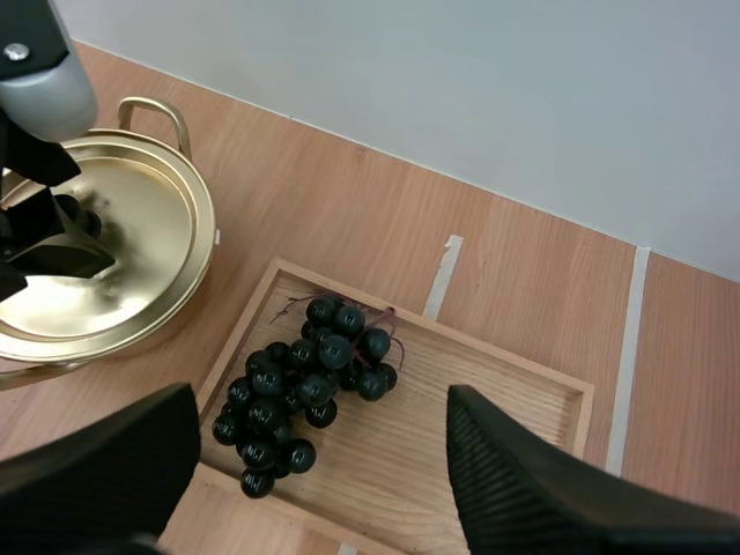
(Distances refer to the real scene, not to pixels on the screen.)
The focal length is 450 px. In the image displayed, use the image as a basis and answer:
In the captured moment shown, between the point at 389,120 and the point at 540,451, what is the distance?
13.93 inches

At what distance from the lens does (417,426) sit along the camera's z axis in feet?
1.057

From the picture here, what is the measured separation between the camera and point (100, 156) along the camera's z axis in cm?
32.0

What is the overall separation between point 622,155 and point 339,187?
0.752 feet

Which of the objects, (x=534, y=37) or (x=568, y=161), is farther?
(x=568, y=161)

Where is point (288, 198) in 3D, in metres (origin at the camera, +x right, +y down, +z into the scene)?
(-0.075, -0.074, 0.398)

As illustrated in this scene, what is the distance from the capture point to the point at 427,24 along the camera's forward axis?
11.70 inches

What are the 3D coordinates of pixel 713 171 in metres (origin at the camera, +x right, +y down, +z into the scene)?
(0.241, -0.078, 0.314)

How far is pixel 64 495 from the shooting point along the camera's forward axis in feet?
0.221

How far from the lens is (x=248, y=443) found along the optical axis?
0.267 metres

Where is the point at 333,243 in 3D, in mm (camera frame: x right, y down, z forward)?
(-34, -33, 384)

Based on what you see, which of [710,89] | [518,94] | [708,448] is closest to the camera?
[710,89]

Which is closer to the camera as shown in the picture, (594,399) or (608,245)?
(594,399)

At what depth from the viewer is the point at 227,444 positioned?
276mm

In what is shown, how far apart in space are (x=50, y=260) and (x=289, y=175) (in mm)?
210

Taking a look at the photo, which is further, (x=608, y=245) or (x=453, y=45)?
(x=608, y=245)

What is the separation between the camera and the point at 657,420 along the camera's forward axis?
1.135 feet

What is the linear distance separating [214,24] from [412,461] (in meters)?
0.376

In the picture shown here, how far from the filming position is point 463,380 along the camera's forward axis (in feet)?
1.108

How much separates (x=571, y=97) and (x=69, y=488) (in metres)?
0.338

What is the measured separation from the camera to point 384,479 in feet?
1.006

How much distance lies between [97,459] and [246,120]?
1.326 ft

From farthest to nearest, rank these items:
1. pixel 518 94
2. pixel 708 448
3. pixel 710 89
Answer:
pixel 708 448 → pixel 518 94 → pixel 710 89
